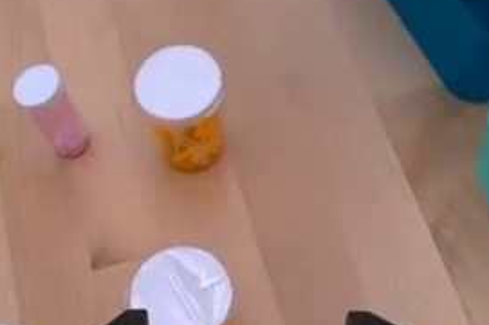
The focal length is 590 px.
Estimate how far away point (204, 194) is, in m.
0.350
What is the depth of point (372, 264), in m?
0.324
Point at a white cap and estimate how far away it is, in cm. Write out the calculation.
Location: (181, 74)
Edges: (136, 83), (221, 83)
Span in pixels = 221 - 136 = 85 px
Physical span ≈ 4.4 cm
Distance = focal length * physical span / span in pixels = 590 * 4.4 / 85 = 30.5 cm
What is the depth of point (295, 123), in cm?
36.1
